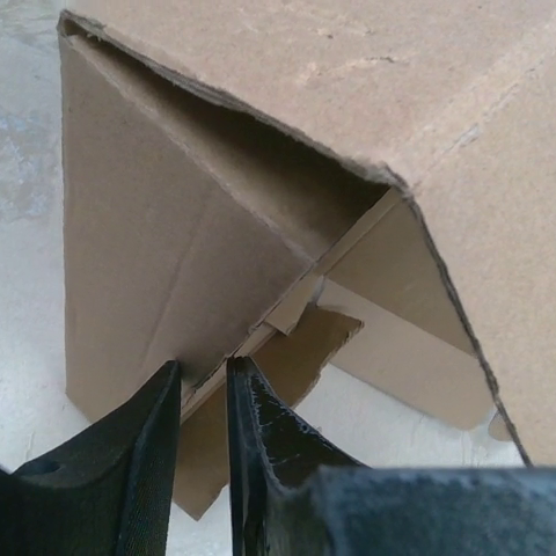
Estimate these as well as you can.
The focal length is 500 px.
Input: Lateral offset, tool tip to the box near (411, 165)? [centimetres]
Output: right: 3.4
